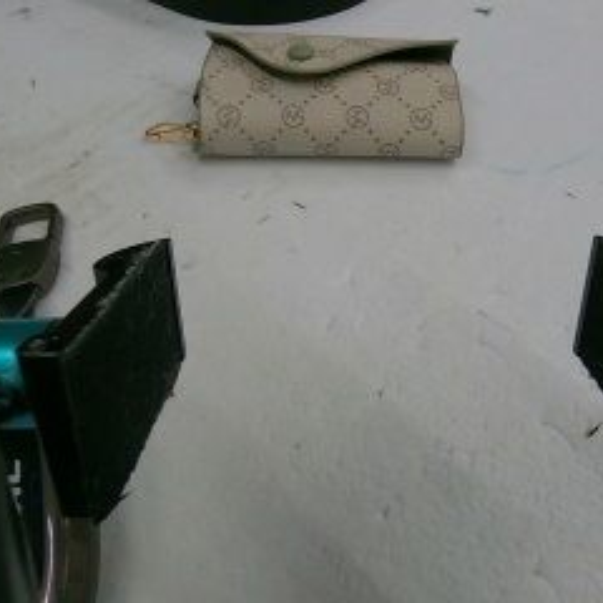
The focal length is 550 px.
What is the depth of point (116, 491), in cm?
8.2
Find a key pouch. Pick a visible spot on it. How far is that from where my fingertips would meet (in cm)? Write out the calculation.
Where the fingertips would meet: at (378, 343), depth ~ 11.2 cm
Key pouch: at (330, 111), depth ~ 20.6 cm
Ahead = object depth - fingertip depth = 20.6 - 11.2 = 9.4 cm
Right of the fingertips ~ -1.1 cm
Down from the fingertips ~ -8.1 cm
Straight-line distance = sqrt(ahead**2 + right**2 + down**2) = sqrt(9.4**2 + (-1.1)**2 + (-8.1)**2) = 12.5 cm
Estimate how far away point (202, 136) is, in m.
0.207
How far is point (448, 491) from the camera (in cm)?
14.0
